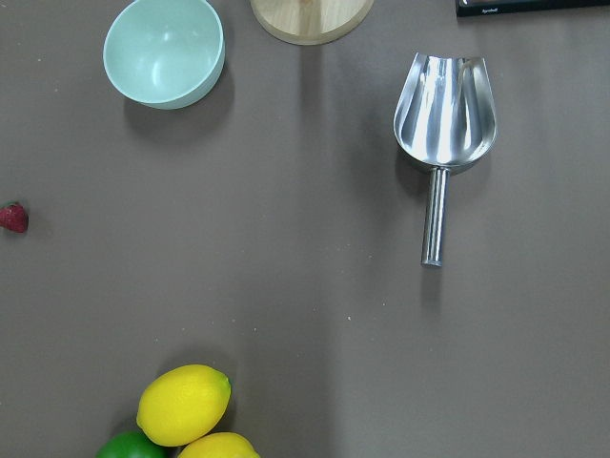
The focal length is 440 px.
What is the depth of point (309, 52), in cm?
50.5
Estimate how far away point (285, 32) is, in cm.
50.3
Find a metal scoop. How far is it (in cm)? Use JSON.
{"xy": [445, 112], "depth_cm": 44.5}
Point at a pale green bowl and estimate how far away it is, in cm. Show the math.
Position in the image: (164, 47)
Edge pixels: (103, 54), (224, 54)
Apparent size = 224 - 103 = 121 px
Real size ≈ 13.6 cm
Distance from the camera = focal length × real size / apparent size = 440 × 13.6 / 121 = 49.5 cm
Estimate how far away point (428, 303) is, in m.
0.432
